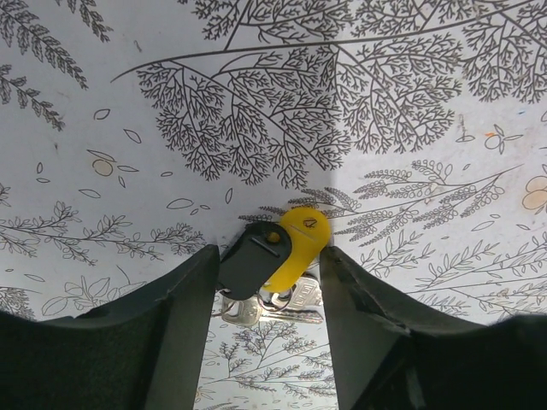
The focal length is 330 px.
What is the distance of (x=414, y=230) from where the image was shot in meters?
0.144

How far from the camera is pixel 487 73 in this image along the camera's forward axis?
0.109 m

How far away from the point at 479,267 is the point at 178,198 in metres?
0.142

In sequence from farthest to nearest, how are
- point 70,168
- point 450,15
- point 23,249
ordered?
1. point 23,249
2. point 70,168
3. point 450,15

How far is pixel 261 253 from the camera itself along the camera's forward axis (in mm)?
140

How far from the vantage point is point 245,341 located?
18.6cm

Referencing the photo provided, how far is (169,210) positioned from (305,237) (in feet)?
0.190

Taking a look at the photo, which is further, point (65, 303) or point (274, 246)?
point (65, 303)

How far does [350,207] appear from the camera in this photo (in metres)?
0.138

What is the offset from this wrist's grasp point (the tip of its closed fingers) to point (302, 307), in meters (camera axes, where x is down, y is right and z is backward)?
(0.032, 0.017, -0.021)

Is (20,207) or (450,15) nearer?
(450,15)

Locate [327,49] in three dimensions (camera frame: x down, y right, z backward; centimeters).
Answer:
(-5.1, 1.7, -10.5)

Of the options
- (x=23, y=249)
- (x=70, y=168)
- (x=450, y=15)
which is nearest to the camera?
(x=450, y=15)

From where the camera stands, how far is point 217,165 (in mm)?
127

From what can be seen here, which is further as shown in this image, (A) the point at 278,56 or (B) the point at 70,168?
(B) the point at 70,168

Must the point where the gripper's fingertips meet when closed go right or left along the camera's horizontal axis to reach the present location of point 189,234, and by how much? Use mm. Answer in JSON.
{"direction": "left", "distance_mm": 34}

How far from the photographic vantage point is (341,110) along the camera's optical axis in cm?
11.6

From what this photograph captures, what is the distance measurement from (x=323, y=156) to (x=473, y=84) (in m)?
0.056

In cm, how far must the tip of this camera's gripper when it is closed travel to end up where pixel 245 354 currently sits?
8.0

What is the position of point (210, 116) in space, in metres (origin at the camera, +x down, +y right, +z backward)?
(-0.033, -0.023, -0.117)

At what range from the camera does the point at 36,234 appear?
0.144 metres

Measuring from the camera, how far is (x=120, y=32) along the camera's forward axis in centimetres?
10.2

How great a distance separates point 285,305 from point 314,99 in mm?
103

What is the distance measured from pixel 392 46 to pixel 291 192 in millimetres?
62

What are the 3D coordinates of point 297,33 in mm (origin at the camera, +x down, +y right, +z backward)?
(-55, 7, -103)

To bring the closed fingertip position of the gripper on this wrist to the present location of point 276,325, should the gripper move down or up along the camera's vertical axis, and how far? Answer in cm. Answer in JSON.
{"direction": "down", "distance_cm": 4.4}

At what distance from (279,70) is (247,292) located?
95 millimetres
